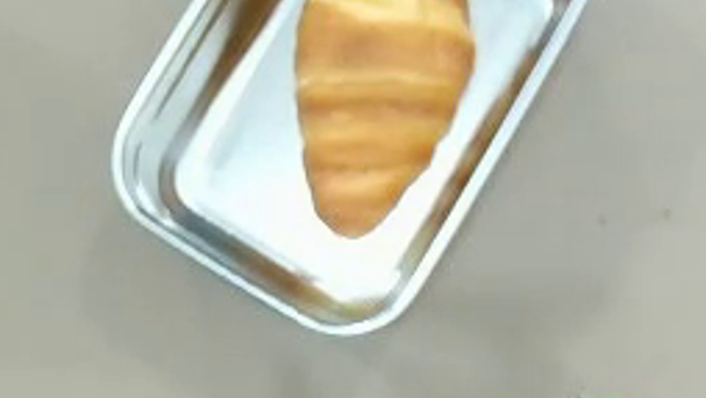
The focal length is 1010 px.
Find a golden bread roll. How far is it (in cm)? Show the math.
Position in the image: (384, 45)
Opposite edges: (297, 27), (459, 95)
Apparent span = √((459 − 297)² + (95 − 27)²) = 176 px
Actual span ≈ 6.8 cm
Depth = focal length × actual span / apparent span = 1010 × 6.8 / 176 = 39.0 cm
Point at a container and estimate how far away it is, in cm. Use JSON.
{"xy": [207, 157], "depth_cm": 43.0}
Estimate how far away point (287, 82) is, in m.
0.427
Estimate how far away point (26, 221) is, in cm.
44.5
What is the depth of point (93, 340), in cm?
43.4
